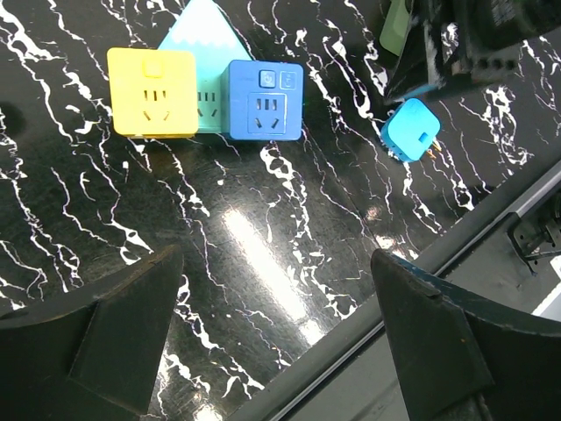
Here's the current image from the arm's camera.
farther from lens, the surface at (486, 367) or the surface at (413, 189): the surface at (413, 189)
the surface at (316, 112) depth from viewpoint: 15 inches
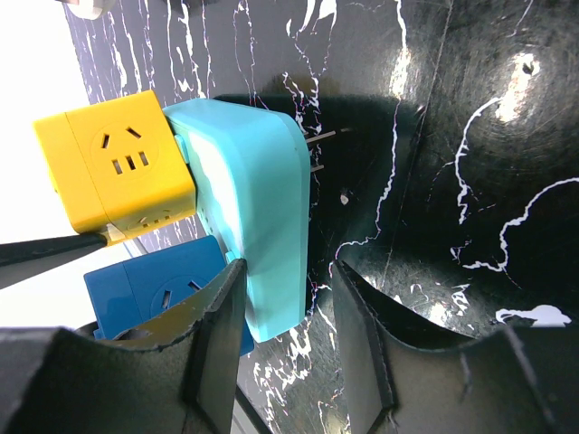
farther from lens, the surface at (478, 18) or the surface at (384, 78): the surface at (384, 78)
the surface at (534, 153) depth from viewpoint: 4 inches
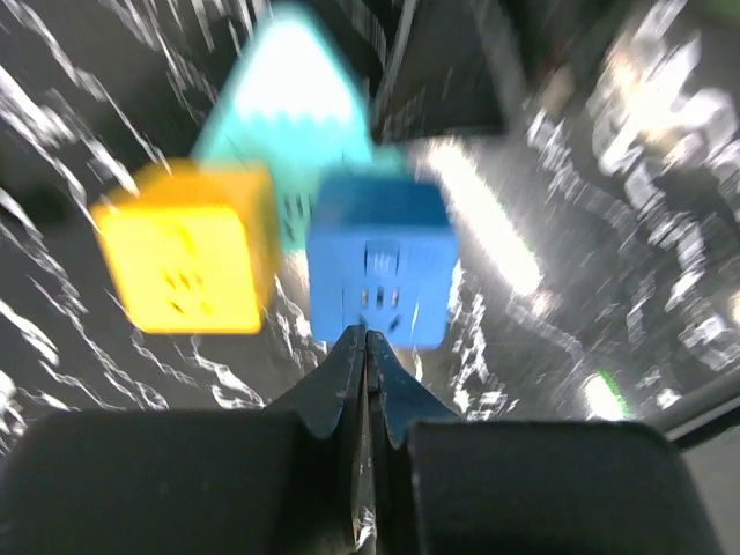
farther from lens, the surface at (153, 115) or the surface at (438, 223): the surface at (153, 115)
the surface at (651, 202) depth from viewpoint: 10 inches
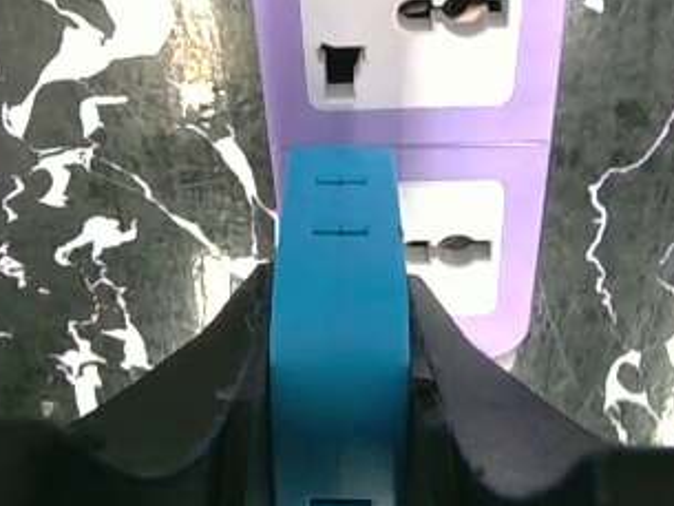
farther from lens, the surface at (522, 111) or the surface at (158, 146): the surface at (158, 146)
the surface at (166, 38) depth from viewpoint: 7 inches
